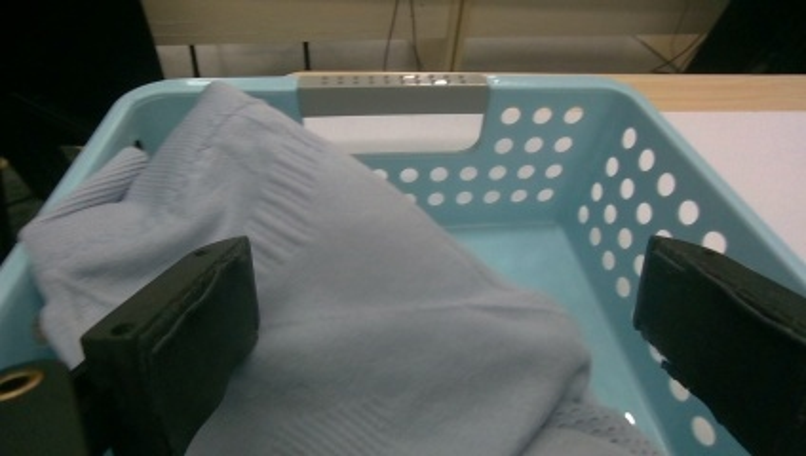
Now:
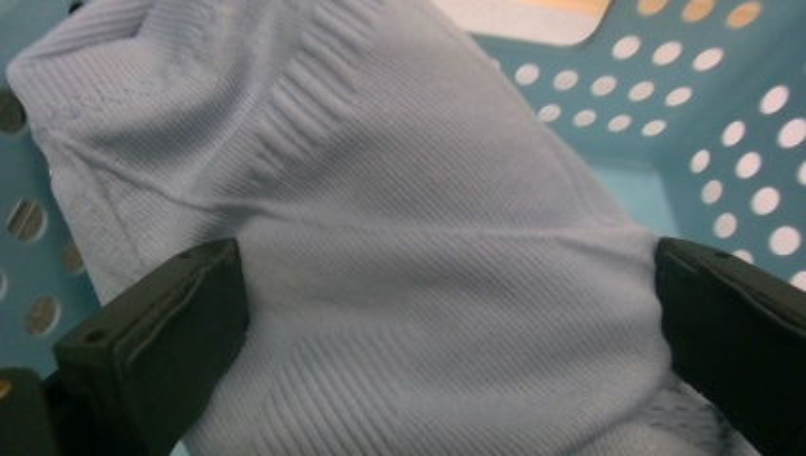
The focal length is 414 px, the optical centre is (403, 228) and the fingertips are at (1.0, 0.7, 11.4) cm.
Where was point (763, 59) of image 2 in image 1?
[597, 140]
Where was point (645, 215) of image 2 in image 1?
[556, 261]
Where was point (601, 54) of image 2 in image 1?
[488, 152]
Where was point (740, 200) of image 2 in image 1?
[612, 240]
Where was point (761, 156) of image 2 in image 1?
[615, 207]
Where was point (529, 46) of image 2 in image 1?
[433, 155]
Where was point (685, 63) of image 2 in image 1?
[549, 149]
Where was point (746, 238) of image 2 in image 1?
[621, 268]
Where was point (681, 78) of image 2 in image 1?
[551, 159]
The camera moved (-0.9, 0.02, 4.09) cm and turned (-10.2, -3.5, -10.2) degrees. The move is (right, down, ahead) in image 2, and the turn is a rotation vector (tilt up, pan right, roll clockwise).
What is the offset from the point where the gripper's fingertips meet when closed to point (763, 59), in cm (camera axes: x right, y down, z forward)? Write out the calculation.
Match in image 1: (597, 140)
Lens distortion: small
Corrected for the turn = (597, 140) rotated by (10.2, 3.5, 10.2) degrees = (660, 97)
Parallax in x = 660 − 763 = -103 px
Pixels from centre = 660 − 403 = 257 px
Depth = (focal length × move right − pixels from centre × move ahead) ÷ parallax = (414 × (-0.9) − 257 × 4.09) ÷ (-103) = (-372.6 − 1051.13) ÷ (-103) = -1423.73 ÷ (-103) = 13.8 cm
Right of the camera = (x − centre x) × depth ÷ focal length = (763 − 403) × 13.8 ÷ 414 = 12.0 cm
Down from the camera = (y − centre y) × depth ÷ focal length = (59 − 228) × 13.8 ÷ 414 = -5.6 cm
From the fingertips = (right, down, depth) − fingertips = (12.0, -5.6, 13.8) − (1.0, 0.7, 11.4) = (11.0, -6.3, 2.4) cm
Would the fingertips close on that exact spot? no
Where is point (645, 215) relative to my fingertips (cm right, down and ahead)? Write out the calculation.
Match in image 1: (556, 261)
Lens distortion: small
Corrected for the turn = (556, 261) rotated by (10.2, 3.5, 10.2) degrees = (583, 217)
Parallax in x = 583 − 645 = -62 px
Pixels from centre = 583 − 403 = 180 px
Depth = (focal length × move right − pixels from centre × move ahead) ÷ parallax = (414 × (-0.9) − 180 × 4.09) ÷ (-62) = (-372.6 − 736.2) ÷ (-62) = -1108.8 ÷ (-62) = 17.9 cm
Right of the camera = (x − centre x) × depth ÷ focal length = (645 − 403) × 17.9 ÷ 414 = 10.5 cm
Down from the camera = (y − centre y) × depth ÷ focal length = (215 − 228) × 17.9 ÷ 414 = -0.6 cm
From the fingertips = (right, down, depth) − fingertips = (10.5, -0.6, 17.9) − (1.0, 0.7, 11.4) = (9.5, -1.3, 6.5) cm
Would the fingertips close on that exact spot? no
